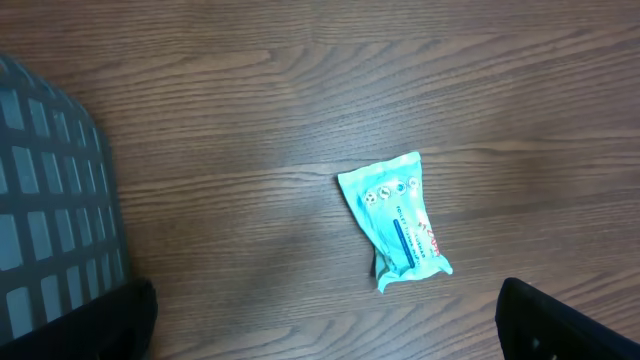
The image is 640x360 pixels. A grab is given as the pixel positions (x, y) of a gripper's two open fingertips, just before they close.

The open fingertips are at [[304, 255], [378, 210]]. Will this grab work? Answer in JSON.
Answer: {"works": false, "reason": "finger_hits_object"}

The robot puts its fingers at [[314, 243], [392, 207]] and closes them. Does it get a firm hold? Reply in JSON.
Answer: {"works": false, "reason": "finger_hits_object"}

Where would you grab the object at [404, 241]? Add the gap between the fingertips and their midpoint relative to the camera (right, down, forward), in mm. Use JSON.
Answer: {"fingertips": [[355, 243], [430, 205]], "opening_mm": 89, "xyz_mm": [75, 45, 338]}

